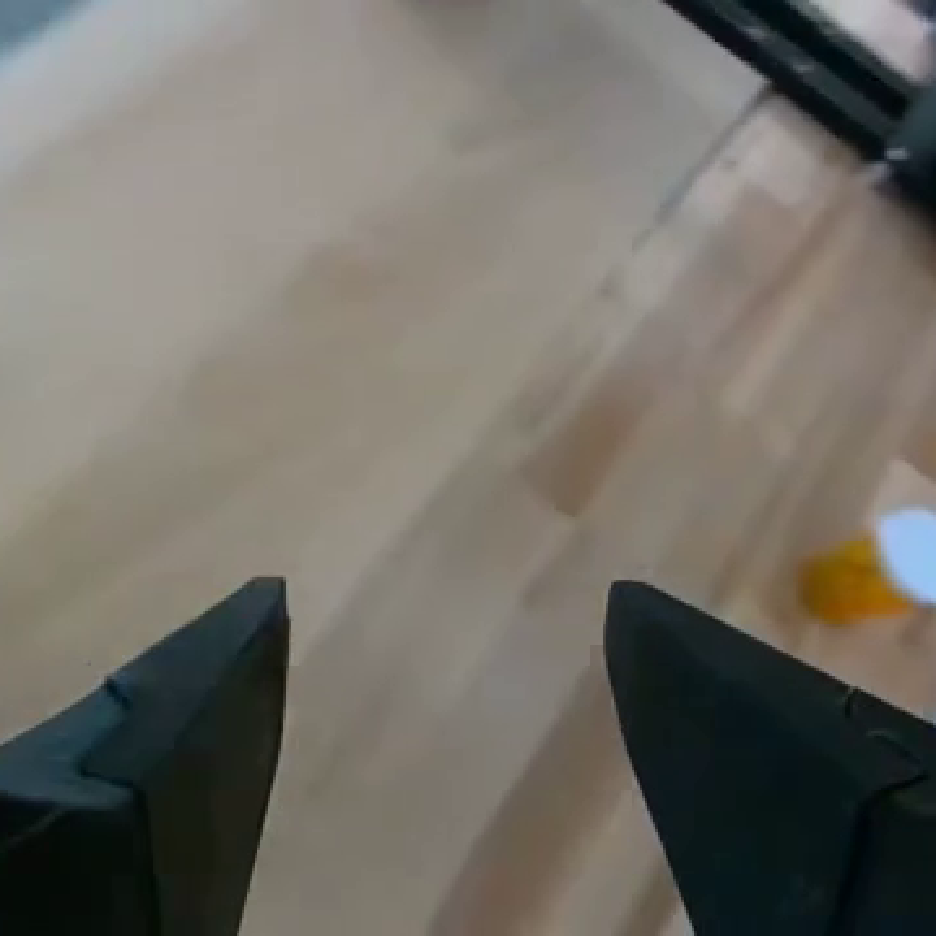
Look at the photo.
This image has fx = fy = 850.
With the gripper as reference, the white cap at column 929, row 557 sits to the right.
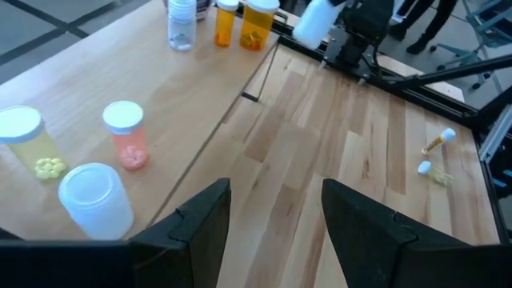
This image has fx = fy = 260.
With the gripper as reference, the cap at column 22, row 123 sits to the left.
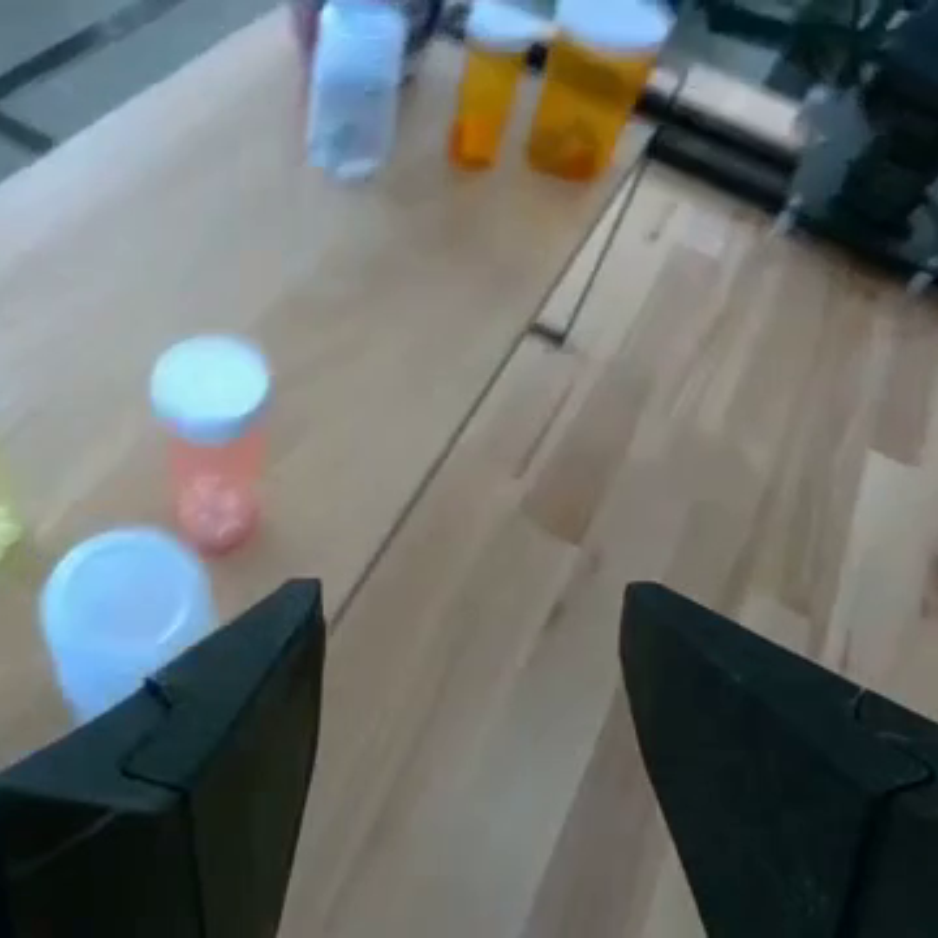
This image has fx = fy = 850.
With the gripper as reference, the small white-capped bottle at column 358, row 121 sits to the left.
